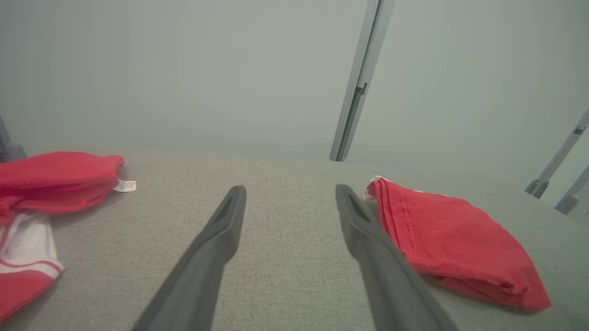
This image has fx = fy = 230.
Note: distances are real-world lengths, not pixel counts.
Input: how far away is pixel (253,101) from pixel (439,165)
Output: Approx. 29.1 inches
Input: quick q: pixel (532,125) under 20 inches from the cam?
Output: No
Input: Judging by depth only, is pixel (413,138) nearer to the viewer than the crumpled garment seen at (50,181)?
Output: No
